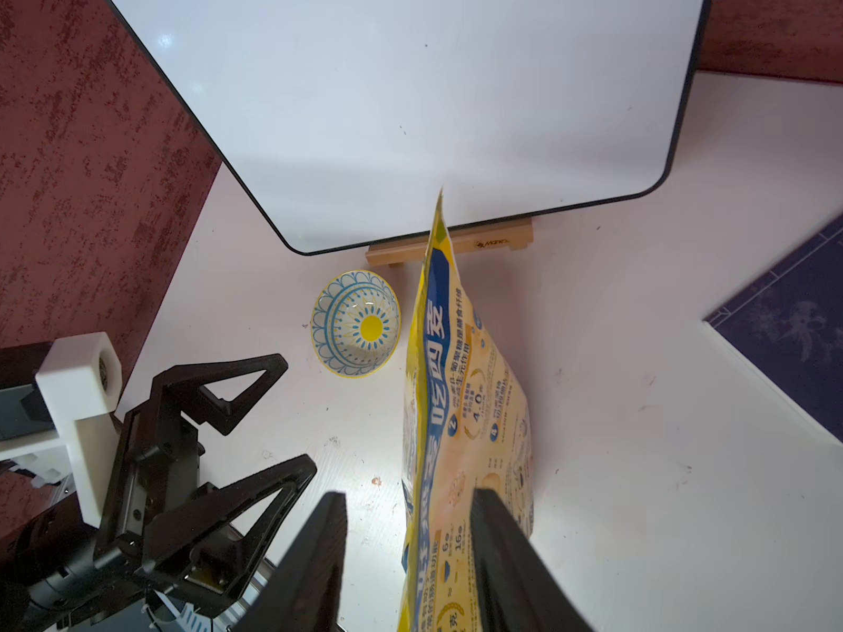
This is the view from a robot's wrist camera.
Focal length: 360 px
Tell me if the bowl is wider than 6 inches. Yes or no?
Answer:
no
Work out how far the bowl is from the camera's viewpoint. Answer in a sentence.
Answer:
The bowl sits 18.5 inches from the camera.
